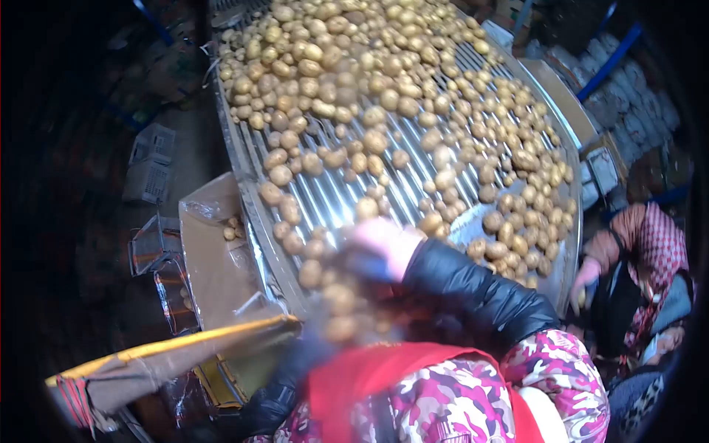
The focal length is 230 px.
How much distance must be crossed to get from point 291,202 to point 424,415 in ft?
1.55

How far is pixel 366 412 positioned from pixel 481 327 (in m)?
0.22

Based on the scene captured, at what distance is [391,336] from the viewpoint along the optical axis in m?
0.47

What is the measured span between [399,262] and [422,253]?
3.7 centimetres

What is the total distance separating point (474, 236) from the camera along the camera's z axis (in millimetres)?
519

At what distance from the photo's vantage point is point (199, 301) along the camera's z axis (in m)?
0.53

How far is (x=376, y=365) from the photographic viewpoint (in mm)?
238

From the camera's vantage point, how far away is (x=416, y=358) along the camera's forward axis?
0.24 meters

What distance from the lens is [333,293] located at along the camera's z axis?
0.38 m

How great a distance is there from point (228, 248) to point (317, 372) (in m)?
0.68

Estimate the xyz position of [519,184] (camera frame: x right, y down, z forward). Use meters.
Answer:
(0.454, -0.118, 0.519)

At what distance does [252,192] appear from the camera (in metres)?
0.51

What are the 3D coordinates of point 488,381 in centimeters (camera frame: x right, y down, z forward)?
(12.5, 15.1, 15.5)

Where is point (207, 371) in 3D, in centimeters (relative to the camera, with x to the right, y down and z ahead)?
(-63.6, 61.3, 64.9)

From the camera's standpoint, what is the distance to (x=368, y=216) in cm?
47.7

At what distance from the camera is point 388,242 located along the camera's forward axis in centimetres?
33.8

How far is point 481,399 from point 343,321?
275mm
